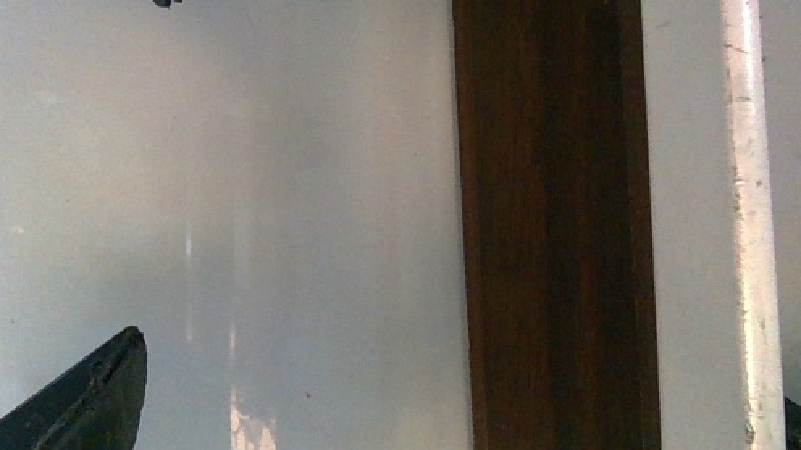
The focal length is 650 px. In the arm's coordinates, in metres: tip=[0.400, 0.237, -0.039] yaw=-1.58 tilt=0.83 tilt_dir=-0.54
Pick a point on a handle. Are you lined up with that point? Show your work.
Handle: pixel (746, 216)
Where the gripper would land if lowered vertically: (187, 329)
Offset right in the image ≈ 0.013 m
Offset up in the image ≈ 0.017 m
Image right, in the arm's axes = (cos(yaw), sin(yaw)) = (cos(-1.58), sin(-1.58)) = (-0.009, -1.000)
Image up, in the arm's axes = (-sin(yaw), cos(yaw)) = (1.000, -0.009)
Move = offset right × image right + offset up × image up = 0.013 × (-0.009, -1.000) + 0.017 × (1.000, -0.009) = (0.017, -0.013) m
New position = tip + move = (0.400, 0.237) + (0.017, -0.013) = (0.417, 0.224) m
Distance to move = √(0.017² + (-0.013)²) = 0.021 m
Lined up (within 0.02 m)? 0.021 ≥ 0.02, so no
